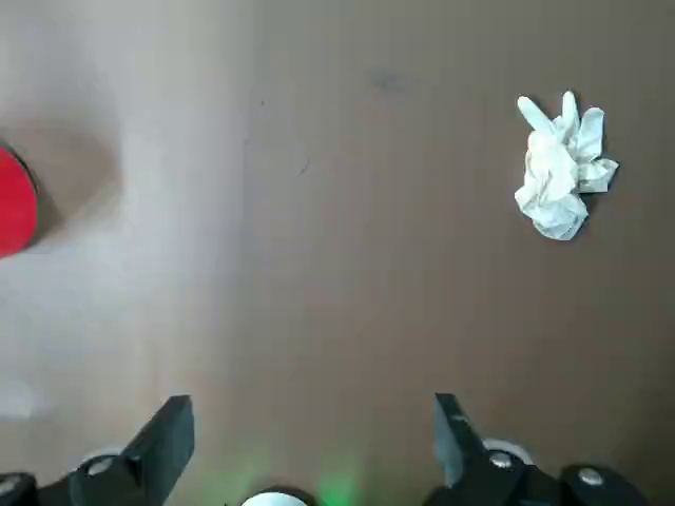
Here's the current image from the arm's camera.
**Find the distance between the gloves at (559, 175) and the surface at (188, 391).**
63.2cm

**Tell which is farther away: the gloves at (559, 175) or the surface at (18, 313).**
The surface at (18, 313) sits farther back.

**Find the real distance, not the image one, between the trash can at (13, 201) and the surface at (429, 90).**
Looks like 56.5cm.

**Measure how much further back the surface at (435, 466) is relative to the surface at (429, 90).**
15.2cm behind.

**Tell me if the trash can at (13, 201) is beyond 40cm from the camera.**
Yes.

